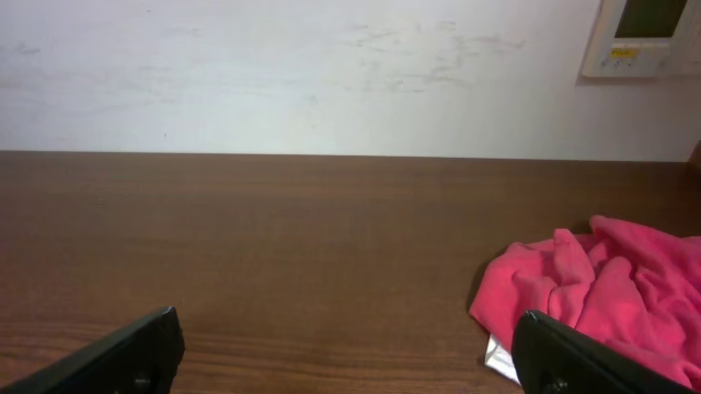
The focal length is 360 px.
I'd like the distance from the camera to the brown wooden table seen at (284, 241). No need to be exact. 0.41 metres.
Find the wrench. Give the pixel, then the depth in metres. Wrench not found.
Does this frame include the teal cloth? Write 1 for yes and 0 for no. 0
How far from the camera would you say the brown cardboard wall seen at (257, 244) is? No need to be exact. No brown cardboard wall in this image.
How far does the camera sit from the scuffed white wall seen at (307, 76)? No need to be exact. 0.57 metres.
Calculate the distance from the surface at (138, 221) to the surface at (524, 223). No need to be exact. 0.48 metres.
